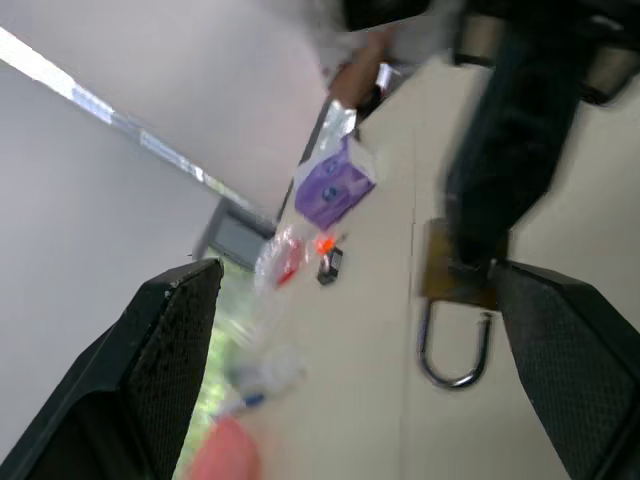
Input: Distance of point (348,64) relative to point (470,130), in millimeters?
Output: 863 mm
Input: Point (470,130) — depth, in millimeters?
Output: 102 mm
Input: What is the distance between point (509,188) and point (65,102), measured point to point, in millimeters?
Output: 999 mm
Input: Out of point (325,239) and point (509,188), which one is the farther away?
Output: point (325,239)
Input: Which one is closer up, point (348,64) or point (334,227)?
Output: point (334,227)
Input: Which of point (480,260) and point (65,102) is the camera farther from?
Output: point (65,102)
Input: Let me check the distance from point (334,227) to point (325,239). I need it in millimeters.
Output: 22 mm
